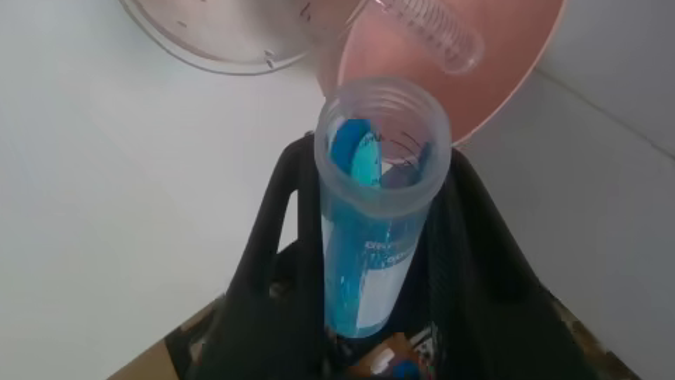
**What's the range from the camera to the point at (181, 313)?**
15.1 inches.

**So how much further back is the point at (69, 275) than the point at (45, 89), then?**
3.3 inches.

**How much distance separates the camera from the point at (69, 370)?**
13.8 inches.

